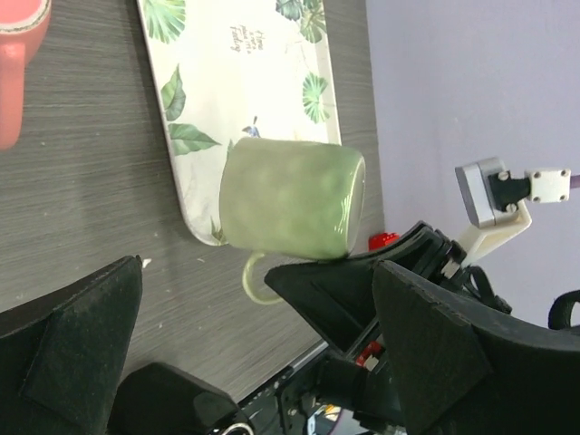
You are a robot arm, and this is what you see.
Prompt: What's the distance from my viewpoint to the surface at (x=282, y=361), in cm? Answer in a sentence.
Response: From where the picture was taken, the surface at (x=282, y=361) is about 51.2cm away.

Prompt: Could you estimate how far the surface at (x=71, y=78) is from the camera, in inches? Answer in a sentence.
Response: The surface at (x=71, y=78) sits 11.7in from the camera.

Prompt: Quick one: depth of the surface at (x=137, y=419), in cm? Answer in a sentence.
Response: The surface at (x=137, y=419) lies at roughly 30.1cm from the camera.

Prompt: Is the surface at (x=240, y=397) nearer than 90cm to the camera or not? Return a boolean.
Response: true

